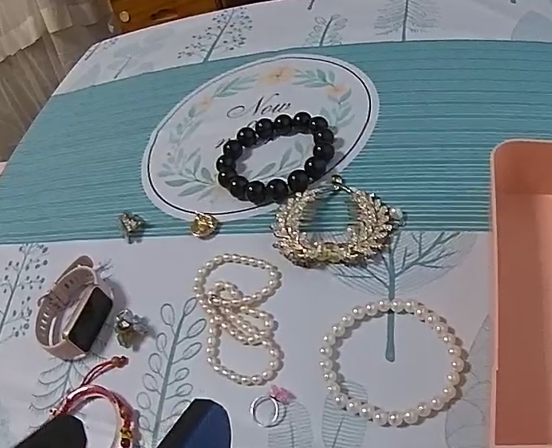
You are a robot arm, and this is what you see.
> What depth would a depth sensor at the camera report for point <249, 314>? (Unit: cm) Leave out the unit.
28.5
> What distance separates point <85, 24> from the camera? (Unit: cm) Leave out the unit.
123.0
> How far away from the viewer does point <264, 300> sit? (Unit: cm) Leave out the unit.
28.9
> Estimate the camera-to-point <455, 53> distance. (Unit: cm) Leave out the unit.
39.8
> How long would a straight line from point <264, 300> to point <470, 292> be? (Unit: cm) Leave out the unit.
12.0
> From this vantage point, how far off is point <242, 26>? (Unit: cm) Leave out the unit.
54.1
